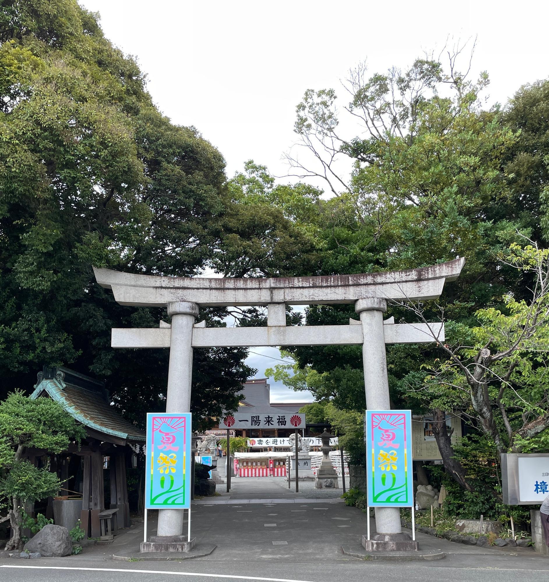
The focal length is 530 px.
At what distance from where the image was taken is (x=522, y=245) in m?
14.0

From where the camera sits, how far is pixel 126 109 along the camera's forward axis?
15.1 metres

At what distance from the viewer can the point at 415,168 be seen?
15.4 metres

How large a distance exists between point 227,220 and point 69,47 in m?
5.92

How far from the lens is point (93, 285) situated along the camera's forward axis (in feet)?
45.6

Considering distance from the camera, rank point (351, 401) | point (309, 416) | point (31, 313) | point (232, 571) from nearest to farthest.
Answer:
point (232, 571) < point (31, 313) < point (351, 401) < point (309, 416)

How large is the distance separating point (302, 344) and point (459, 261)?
12.2 ft

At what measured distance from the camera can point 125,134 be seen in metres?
11.5

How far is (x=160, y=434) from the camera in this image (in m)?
10.0

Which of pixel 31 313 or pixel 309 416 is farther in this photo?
pixel 309 416

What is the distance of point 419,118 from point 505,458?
36.0 ft

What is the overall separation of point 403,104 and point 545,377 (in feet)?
51.0

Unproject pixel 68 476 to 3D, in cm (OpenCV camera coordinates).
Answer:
(-525, 474, 1352)

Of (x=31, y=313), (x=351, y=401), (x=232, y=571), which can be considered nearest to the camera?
(x=232, y=571)

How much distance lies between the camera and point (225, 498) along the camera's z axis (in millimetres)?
21734

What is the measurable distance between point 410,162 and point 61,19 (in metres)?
9.94

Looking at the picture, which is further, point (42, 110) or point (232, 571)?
point (42, 110)

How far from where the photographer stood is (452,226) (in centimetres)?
1371

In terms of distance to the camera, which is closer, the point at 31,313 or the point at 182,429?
the point at 182,429

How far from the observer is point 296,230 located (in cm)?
1603

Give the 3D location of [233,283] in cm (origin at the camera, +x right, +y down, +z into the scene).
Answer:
(-89, -15, 1148)

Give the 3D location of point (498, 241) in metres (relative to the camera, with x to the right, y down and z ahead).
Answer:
(6.09, -1.36, 14.41)

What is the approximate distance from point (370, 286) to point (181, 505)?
5.71 meters
